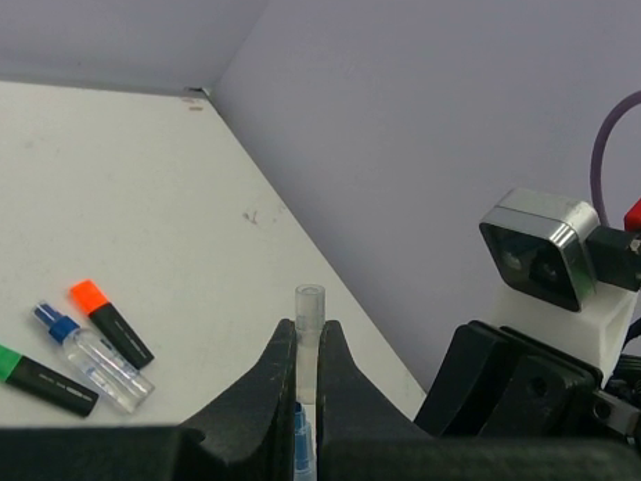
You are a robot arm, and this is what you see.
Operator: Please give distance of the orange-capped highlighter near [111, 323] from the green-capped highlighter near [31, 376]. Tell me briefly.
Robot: approx 94 mm
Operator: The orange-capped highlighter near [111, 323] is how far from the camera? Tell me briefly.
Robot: Somewhere near 532 mm.
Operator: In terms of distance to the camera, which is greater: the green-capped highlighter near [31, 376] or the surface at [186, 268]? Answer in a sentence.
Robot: I think the surface at [186, 268].
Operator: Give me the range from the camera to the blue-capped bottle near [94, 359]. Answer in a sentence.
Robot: It's 486 mm away.
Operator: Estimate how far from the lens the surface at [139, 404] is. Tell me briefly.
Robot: Estimated at 492 mm.
